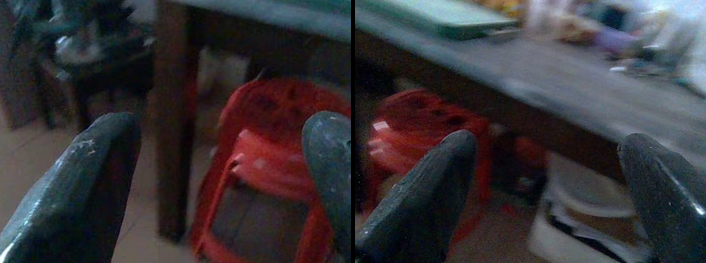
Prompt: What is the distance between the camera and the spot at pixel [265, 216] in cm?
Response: 89.0

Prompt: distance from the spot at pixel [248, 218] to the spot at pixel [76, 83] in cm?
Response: 59.6

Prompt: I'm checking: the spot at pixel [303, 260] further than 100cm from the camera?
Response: No.

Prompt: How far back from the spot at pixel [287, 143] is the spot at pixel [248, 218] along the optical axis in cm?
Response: 34.1

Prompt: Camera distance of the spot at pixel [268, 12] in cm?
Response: 38.3

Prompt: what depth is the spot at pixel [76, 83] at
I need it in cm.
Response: 85.1

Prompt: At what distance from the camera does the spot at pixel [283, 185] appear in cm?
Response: 56.4

